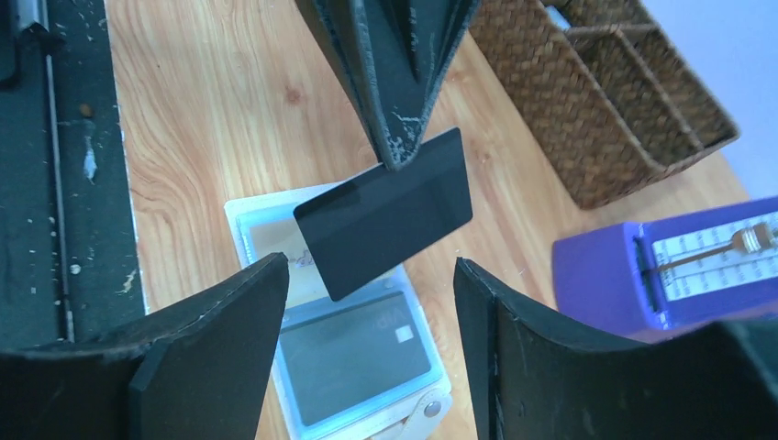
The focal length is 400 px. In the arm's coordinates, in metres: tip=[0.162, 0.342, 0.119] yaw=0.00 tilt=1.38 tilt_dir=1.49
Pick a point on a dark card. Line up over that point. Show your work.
Dark card: at (384, 214)
Going straight down, the gripper lands at: (345, 286)
Gap right in the picture ≈ 0.010 m
Gap up in the picture ≈ 0.027 m
Picture right, in the arm's axes = (cos(yaw), sin(yaw)) = (cos(0.00), sin(0.00)) = (1.000, 0.000)
Picture up, in the arm's axes = (-sin(yaw), cos(yaw)) = (0.000, 1.000)
Move = gap right · picture right + gap up · picture up = 0.010 · (1.000, 0.000) + 0.027 · (0.000, 1.000) = (0.010, 0.027) m
Target = tip + move = (0.162, 0.342) + (0.010, 0.027) = (0.172, 0.369) m
Distance to move = √(0.010² + 0.027²) = 0.029 m
Lined up to begin with (within 0.02 m)? 0.029 ≥ 0.02, so no
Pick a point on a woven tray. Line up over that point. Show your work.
Woven tray: at (584, 86)
Going straight down, the gripper lands at: (345, 286)
Gap right in the picture ≈ 0.207 m
Gap up in the picture ≈ 0.206 m
Picture right, in the arm's axes = (cos(yaw), sin(yaw)) = (cos(0.00), sin(0.00)) = (1.000, 0.000)
Picture up, in the arm's axes = (-sin(yaw), cos(yaw)) = (0.000, 1.000)
Move = gap right · picture right + gap up · picture up = 0.207 · (1.000, 0.000) + 0.206 · (0.000, 1.000) = (0.207, 0.206) m
Target = tip + move = (0.162, 0.342) + (0.207, 0.206) = (0.369, 0.548) m
Distance to move = √(0.207² + 0.206²) = 0.292 m
Lined up to begin with (within 0.02 m)? 0.292 ≥ 0.02, so no
